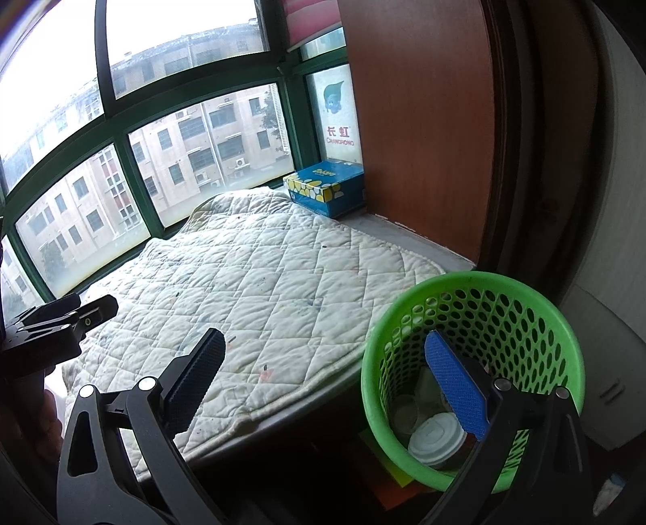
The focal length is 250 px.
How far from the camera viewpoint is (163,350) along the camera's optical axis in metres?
0.346

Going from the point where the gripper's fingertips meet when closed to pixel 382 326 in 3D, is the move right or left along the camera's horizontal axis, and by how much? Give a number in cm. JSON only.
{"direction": "right", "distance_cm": 6.2}

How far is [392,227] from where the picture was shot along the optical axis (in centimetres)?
51.9

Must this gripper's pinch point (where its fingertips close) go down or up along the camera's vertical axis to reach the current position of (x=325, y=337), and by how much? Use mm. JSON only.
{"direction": "down", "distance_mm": 66}

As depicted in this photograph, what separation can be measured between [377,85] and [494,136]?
23.4cm

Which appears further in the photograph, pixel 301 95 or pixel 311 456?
pixel 301 95

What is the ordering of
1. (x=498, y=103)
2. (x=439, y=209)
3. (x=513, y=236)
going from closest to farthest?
(x=498, y=103) → (x=439, y=209) → (x=513, y=236)

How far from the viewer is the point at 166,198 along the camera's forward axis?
719 mm

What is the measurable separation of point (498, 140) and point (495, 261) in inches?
9.30

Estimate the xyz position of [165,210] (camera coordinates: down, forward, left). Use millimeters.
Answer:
(-179, 731, 559)

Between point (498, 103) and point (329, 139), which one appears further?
point (329, 139)

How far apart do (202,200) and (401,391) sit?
840mm

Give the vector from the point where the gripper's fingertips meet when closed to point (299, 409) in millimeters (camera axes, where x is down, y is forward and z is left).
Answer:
(138, 125, 30)

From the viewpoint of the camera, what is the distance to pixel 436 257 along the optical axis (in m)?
0.415

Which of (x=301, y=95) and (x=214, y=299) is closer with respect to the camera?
(x=214, y=299)

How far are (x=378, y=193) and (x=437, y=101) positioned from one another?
258mm

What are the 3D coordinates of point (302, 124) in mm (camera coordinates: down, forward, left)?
(-505, 824, 84)

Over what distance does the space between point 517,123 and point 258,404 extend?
529 mm

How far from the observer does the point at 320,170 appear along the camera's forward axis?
0.673 meters

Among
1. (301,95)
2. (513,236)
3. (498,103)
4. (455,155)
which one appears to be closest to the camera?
(498,103)

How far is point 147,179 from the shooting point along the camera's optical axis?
644 mm

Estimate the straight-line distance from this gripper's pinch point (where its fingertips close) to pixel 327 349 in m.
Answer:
0.194

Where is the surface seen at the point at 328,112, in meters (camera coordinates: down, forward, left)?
(-0.535, 0.779, -0.012)

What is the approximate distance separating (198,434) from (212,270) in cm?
35.9

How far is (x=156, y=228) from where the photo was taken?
2.346ft

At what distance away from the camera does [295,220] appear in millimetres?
614

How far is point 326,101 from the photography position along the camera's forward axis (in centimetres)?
75.5
